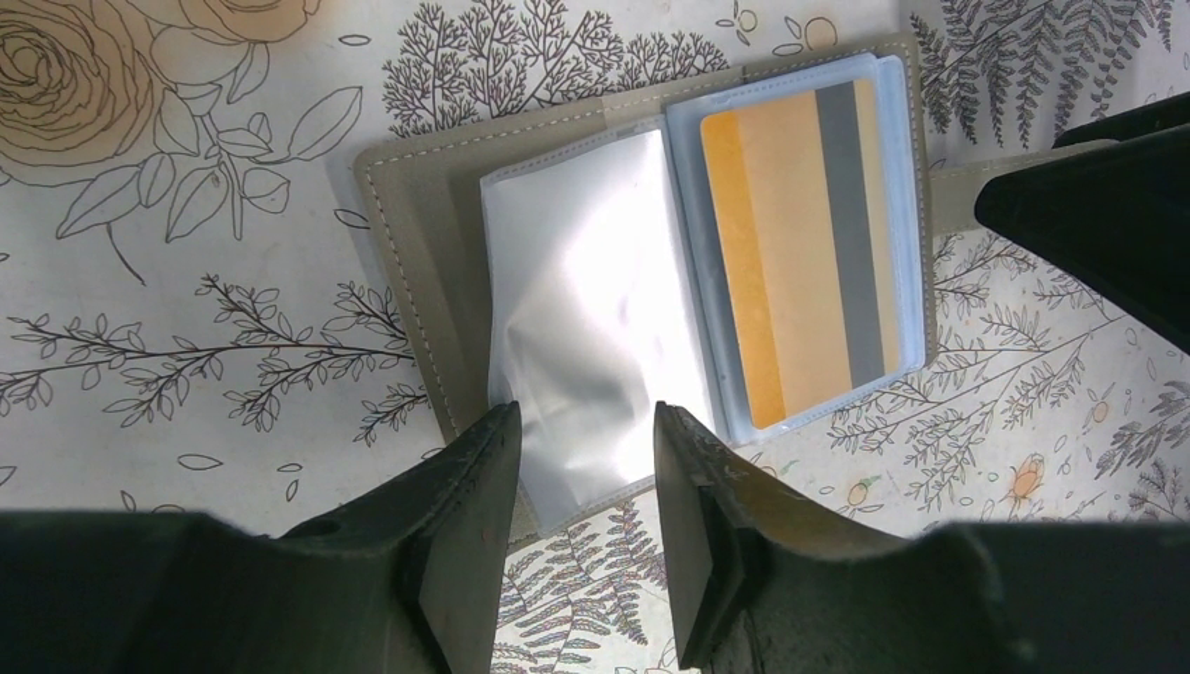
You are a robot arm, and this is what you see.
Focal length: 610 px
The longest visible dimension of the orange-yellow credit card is 8cm.
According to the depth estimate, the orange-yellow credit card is 15cm from the camera.
